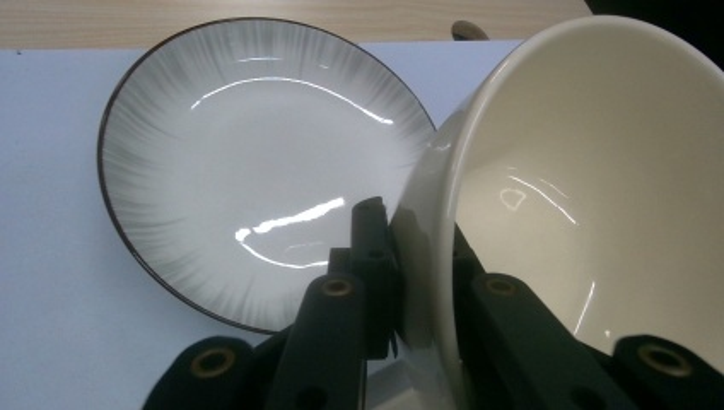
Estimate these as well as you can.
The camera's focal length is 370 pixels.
What is the depth value of the spot at pixel column 120, row 84? Answer: ~0.169 m
So how far away from us is the spot at pixel column 436, row 374 in this picture? Answer: ~0.070 m
Which is farther from the spot the photo was taken from, the spot at pixel column 490, row 58 or the spot at pixel column 678, row 178? Answer: the spot at pixel column 490, row 58
Which one's further back, the spot at pixel column 340, row 265 or the spot at pixel column 543, row 255? Answer: the spot at pixel column 543, row 255
What is the distance between the camera and the spot at pixel column 198, row 106? Answer: ~0.203 m
Based on this photo, what's the distance between the spot at pixel column 436, row 374 and the spot at pixel column 678, row 178? Answer: ~0.084 m
For the log: distance between the spot at pixel column 543, row 255 and the spot at pixel column 120, row 84? Answer: ~0.191 m
